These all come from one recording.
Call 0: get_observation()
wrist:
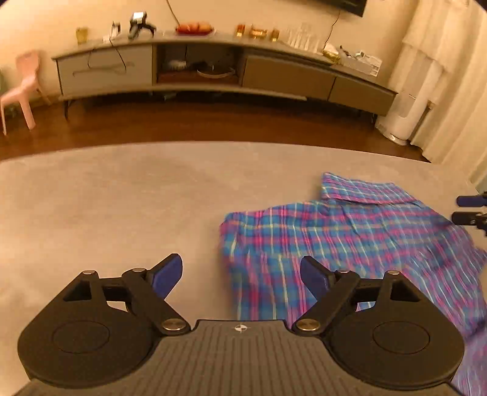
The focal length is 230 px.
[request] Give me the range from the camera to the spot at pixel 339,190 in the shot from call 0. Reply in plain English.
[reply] 0.296m, roughly.
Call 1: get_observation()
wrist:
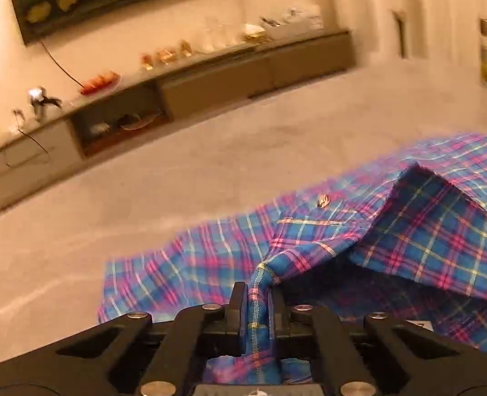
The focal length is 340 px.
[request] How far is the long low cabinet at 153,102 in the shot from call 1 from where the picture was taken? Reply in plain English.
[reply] About 1.822m from the camera.
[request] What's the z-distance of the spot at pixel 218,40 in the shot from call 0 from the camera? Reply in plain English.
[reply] 1.046m.
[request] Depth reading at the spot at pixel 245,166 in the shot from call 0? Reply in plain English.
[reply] Somewhere near 0.299m.
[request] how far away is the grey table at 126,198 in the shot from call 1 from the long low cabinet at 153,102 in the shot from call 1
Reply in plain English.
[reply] Straight line: 1.458m.
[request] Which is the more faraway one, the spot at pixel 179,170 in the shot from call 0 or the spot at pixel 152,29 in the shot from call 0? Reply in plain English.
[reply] It's the spot at pixel 152,29 in the shot from call 0.
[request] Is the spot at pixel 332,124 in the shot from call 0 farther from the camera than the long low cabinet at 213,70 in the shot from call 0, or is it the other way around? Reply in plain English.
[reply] The spot at pixel 332,124 in the shot from call 0 lies farther out.
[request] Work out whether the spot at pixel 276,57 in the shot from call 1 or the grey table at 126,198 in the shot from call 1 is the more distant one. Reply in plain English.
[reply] I think the spot at pixel 276,57 in the shot from call 1.
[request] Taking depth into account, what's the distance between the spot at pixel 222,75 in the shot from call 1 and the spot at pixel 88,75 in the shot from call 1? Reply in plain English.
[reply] Straight line: 0.801m.
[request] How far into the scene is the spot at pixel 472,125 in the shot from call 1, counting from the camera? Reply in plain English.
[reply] 0.426m from the camera.
